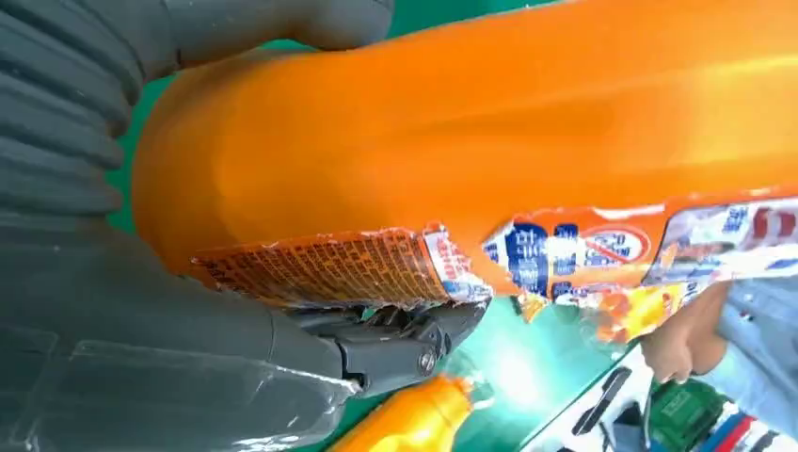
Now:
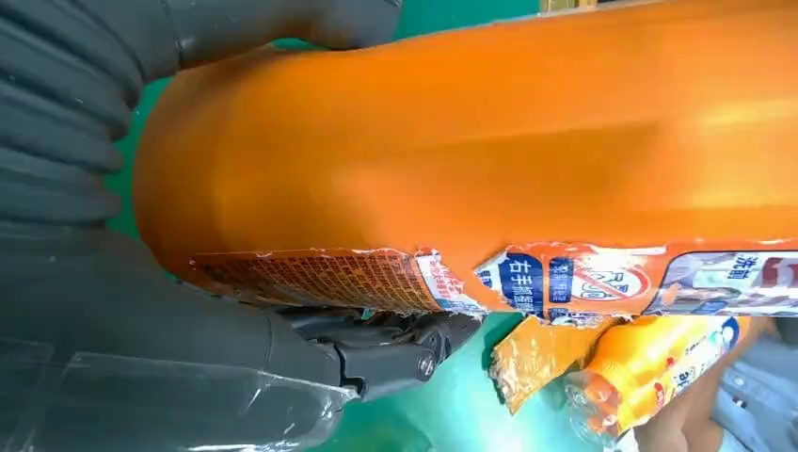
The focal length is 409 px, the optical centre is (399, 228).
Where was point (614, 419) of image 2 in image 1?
[624, 325]
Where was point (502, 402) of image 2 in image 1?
[518, 312]
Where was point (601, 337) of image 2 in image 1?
hidden
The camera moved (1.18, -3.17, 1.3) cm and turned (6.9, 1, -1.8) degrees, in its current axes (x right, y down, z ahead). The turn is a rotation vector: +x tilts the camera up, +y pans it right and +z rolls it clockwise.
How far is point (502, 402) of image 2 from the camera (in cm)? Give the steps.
In image 1: (518, 312)
Lens distortion: small
With the camera's turn undone = (518, 312) rotated by (-6.9, -1, 1.8) degrees = (511, 368)
Disparity in y = 368 - 402 = -34 px
Pixels from centre = 368 - 228 = 140 px
Depth = (focal length * move down - pixels from centre * move ahead) / disparity = (409 * (-3.17) - 140 * 1.3) / (-34) = (-1296.53 - 182) / (-34) = -1478.53 / (-34) = 43.5 cm
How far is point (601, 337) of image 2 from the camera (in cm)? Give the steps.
In image 1: hidden, so can't triangulate
Depth ≈ 46.2 cm
